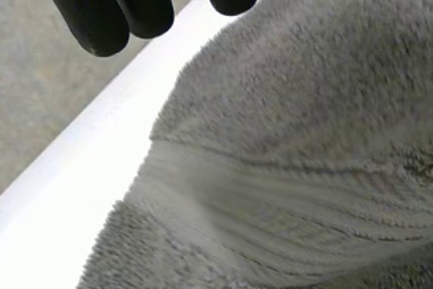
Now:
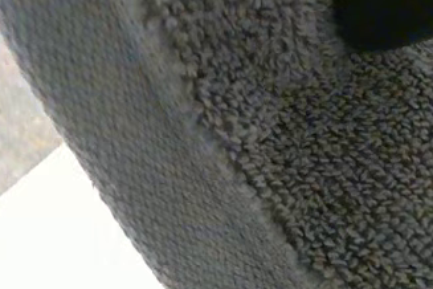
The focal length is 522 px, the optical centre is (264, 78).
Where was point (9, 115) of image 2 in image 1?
[7, 121]
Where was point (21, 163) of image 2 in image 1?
[22, 158]
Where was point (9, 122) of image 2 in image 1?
[8, 126]
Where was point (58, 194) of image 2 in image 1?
[46, 180]
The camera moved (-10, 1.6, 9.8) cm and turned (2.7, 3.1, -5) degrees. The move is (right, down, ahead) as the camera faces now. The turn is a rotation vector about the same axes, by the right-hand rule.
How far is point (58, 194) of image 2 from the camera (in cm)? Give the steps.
Same point in image 1: (46, 180)
Lens distortion: small
Without the rotation = (46, 180) rotated by (-2.7, -3.1, 5) degrees = (0, 187)
Shift in x = 0 − 58 = -58 px
Pixels from centre = 0 − 264 = -264 px
Depth = (focal length × move right − pixels from centre × move ahead) ÷ shift = (522 × (-10) − (-264) × 9.8) ÷ (-58) = (-5220 − (-2587.2)) ÷ (-58) = -2632.8 ÷ (-58) = 45.4 cm
